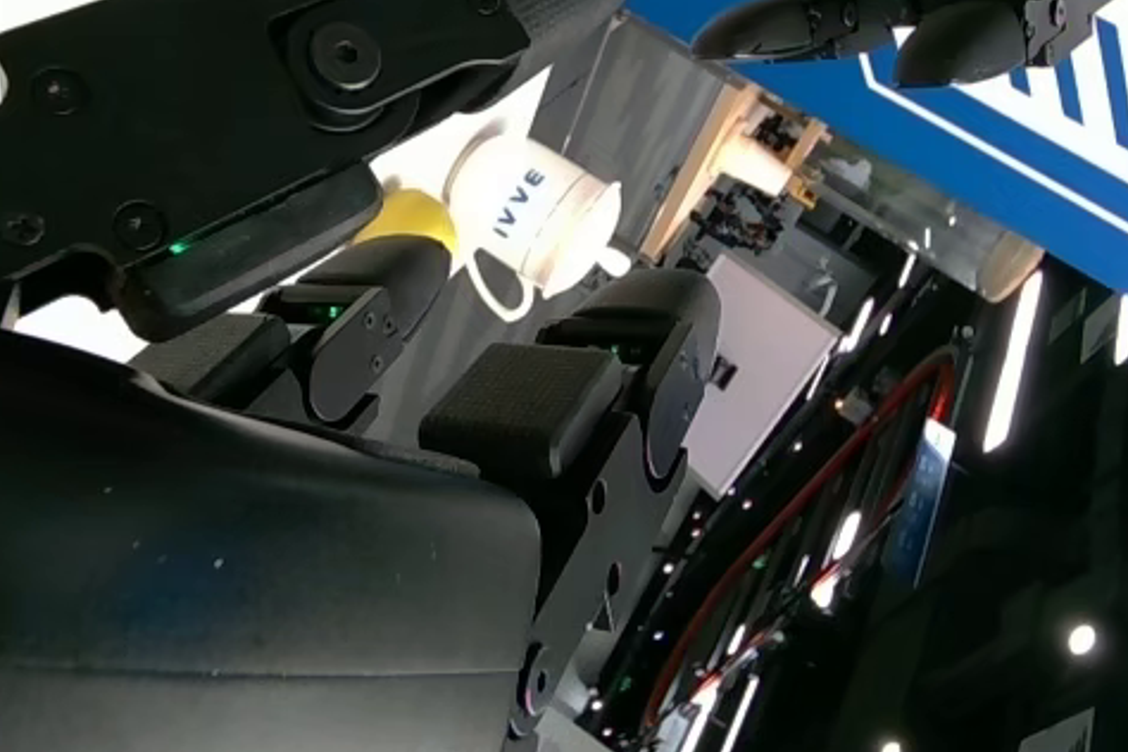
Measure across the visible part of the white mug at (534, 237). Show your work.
Actual size ≈ 10.8 cm
Opposite edges: (449, 193), (590, 267)
Size in pixels = sqrt((590 - 449)^2 + (267 - 193)^2) = 159 px
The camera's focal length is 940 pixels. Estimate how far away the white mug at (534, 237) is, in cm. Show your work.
Depth = focal length * actual size / size in pixels = 940 * 10.8 / 159 = 63.8 cm
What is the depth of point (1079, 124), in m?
1.129
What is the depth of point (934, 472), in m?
3.911
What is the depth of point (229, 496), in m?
0.062
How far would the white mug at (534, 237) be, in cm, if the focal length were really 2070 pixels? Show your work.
Depth = focal length * actual size / size in pixels = 2070 * 10.8 / 159 = 140.6 cm
